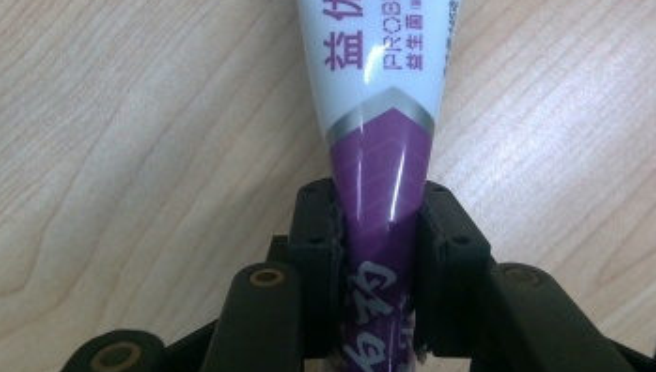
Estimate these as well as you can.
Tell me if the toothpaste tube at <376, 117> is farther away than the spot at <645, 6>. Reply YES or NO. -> NO
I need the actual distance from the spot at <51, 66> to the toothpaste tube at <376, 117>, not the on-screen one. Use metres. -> My estimate is 0.090 m.
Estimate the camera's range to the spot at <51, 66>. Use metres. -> 0.110 m or so.
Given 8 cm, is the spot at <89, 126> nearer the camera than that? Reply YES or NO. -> NO
